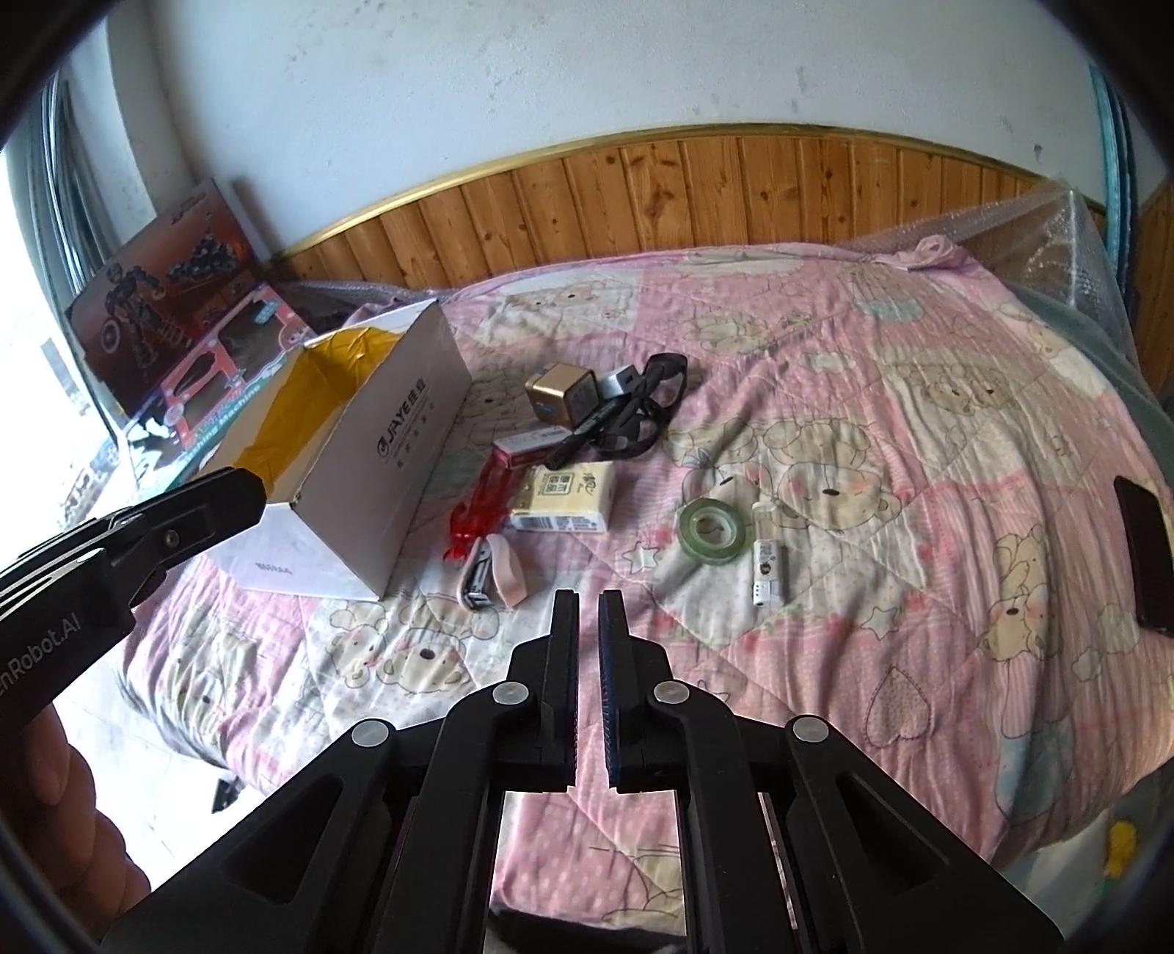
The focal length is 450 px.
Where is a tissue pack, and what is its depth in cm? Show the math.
Location: (566, 500)
Edges: (517, 495), (613, 498)
Apparent size = sqrt((613 - 517)^2 + (498 - 495)^2) = 96 px
Physical size ≈ 7.6 cm
Distance from the camera = focal length * physical size / apparent size = 450 * 7.6 / 96 = 35.6 cm
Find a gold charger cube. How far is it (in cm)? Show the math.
Location: (555, 393)
Edges: (534, 410), (597, 379)
Apparent size = sqrt((597 - 534)^2 + (410 - 379)^2) = 70 px
Physical size ≈ 6.8 cm
Distance from the camera = focal length * physical size / apparent size = 450 * 6.8 / 70 = 43.7 cm
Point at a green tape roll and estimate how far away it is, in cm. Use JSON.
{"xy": [709, 533], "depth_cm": 31.5}
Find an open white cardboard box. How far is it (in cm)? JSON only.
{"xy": [389, 456], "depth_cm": 37.3}
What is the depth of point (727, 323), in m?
0.510
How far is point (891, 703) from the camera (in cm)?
19.8
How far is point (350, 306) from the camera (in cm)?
81.0
